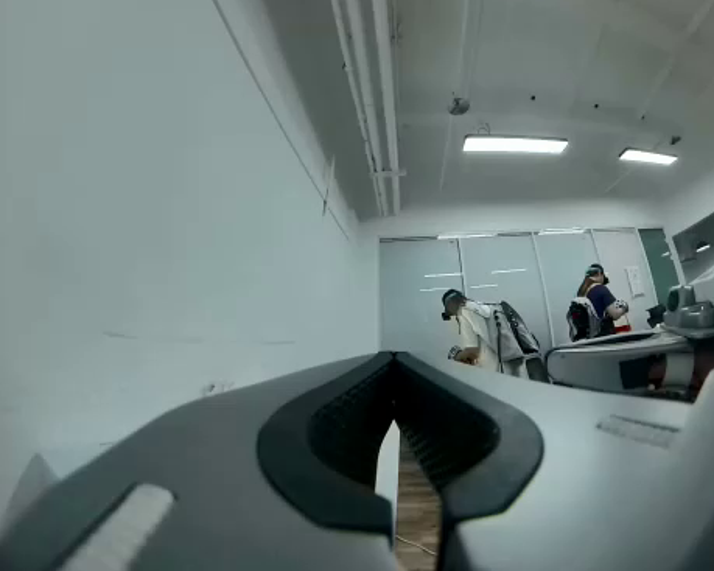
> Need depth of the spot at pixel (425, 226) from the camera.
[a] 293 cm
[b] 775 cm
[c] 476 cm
a
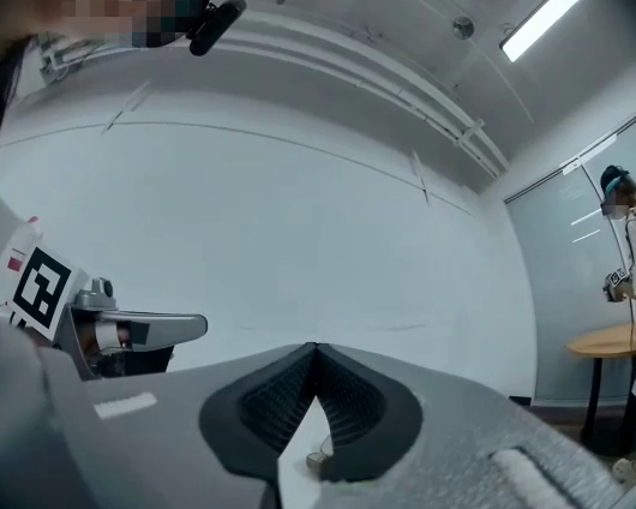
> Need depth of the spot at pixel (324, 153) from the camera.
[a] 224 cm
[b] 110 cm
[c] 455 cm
b
